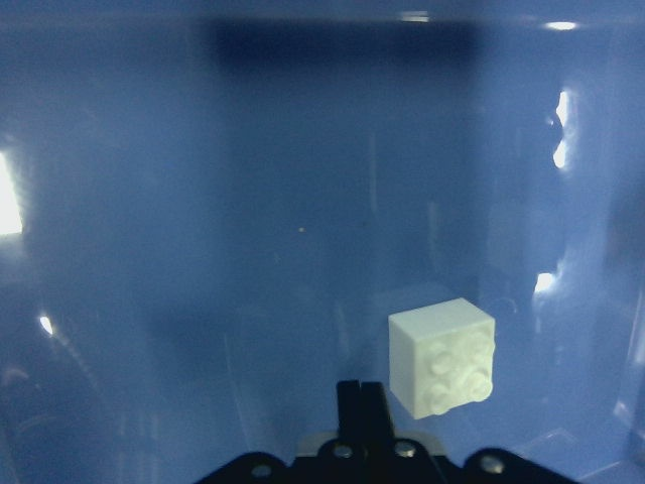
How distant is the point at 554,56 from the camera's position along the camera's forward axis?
0.163m

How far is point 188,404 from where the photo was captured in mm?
152

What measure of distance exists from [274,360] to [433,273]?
0.065m

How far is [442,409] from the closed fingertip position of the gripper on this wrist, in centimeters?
2.9

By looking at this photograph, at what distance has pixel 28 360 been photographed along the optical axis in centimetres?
13.0

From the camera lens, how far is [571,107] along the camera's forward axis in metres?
0.172

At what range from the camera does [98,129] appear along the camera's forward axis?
120 millimetres

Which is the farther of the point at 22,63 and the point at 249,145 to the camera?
the point at 249,145

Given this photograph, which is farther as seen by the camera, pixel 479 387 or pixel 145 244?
pixel 479 387

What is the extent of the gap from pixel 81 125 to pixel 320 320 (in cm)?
9.3

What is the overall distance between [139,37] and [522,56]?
12.1 centimetres

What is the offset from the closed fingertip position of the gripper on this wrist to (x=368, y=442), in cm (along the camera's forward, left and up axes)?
(-4.2, 0.1, 0.7)

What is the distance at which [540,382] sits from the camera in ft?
0.690

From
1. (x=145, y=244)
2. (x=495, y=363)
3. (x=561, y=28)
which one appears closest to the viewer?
(x=145, y=244)

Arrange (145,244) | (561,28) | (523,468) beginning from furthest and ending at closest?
(561,28) > (145,244) > (523,468)

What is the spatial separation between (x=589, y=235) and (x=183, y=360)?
0.545 feet

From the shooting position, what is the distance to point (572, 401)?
0.223 meters

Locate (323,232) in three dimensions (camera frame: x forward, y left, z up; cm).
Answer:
(15.1, 0.1, 0.4)

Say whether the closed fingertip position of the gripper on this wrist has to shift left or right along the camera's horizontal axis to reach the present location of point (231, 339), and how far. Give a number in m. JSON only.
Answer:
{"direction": "left", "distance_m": 0.043}

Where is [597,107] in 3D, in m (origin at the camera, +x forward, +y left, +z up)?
(0.176, -0.103, 0.052)

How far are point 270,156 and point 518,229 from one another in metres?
0.102

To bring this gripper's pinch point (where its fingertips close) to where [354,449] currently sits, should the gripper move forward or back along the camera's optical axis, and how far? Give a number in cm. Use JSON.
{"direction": "back", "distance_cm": 4.7}

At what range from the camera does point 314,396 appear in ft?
0.553

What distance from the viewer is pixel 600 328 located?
0.702ft

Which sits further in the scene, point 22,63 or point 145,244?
point 145,244

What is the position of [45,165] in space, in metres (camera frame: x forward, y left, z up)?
(0.118, 0.071, 0.020)

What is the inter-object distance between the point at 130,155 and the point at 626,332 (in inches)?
8.97
